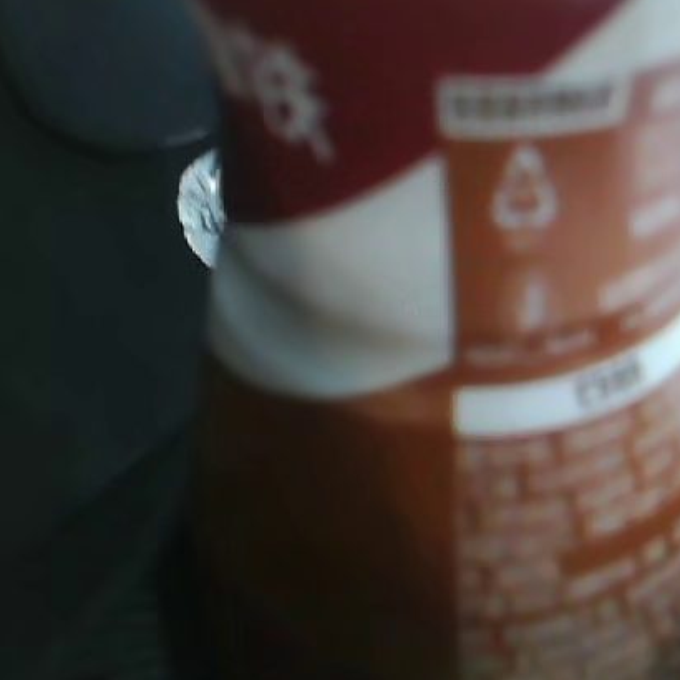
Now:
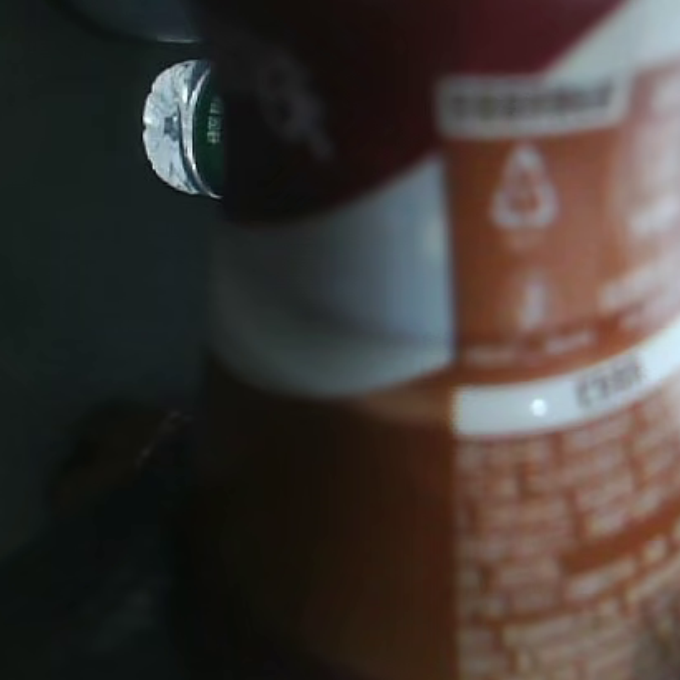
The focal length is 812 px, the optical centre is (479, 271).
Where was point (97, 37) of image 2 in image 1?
[111, 160]
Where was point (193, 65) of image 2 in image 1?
[211, 155]
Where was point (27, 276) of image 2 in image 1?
[111, 395]
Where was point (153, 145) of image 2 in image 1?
[194, 241]
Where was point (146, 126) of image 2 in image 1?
[182, 224]
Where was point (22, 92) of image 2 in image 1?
[56, 231]
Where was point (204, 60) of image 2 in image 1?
[218, 148]
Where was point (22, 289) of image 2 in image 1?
[110, 408]
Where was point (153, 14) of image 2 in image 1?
[152, 123]
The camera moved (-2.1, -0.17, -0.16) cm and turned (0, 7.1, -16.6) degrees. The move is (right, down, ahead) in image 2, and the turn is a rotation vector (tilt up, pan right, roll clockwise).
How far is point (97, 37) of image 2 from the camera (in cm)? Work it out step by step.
Same point in image 1: (111, 160)
Lens distortion: small
With the camera's turn undone = (111, 160) rotated by (0, -7.1, 16.6) degrees = (35, 31)
Parallax in x = 35 − 97 = -62 px
Pixels from centre = 35 − 479 = -444 px
Depth = (focal length × move right − pixels from centre × move ahead) / parallax = (812 × (-2.1) − (-444) × (-0.16)) / (-62) = (-1705.2 − 71.04) / (-62) = -1776.24 / (-62) = 28.6 cm
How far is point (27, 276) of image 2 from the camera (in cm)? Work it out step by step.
Same point in image 1: (111, 395)
Lens distortion: small
With the camera's turn undone = (111, 395) rotated by (0, -7.1, 16.6) degrees = (-39, 270)
Parallax in x = -39 − 27 = -66 px
Pixels from centre = -39 − 479 = -518 px
Depth = (focal length × move right − pixels from centre × move ahead) / parallax = (812 × (-2.1) − (-518) × (-0.16)) / (-66) = (-1705.2 − 82.88) / (-66) = -1788.08 / (-66) = 27.1 cm
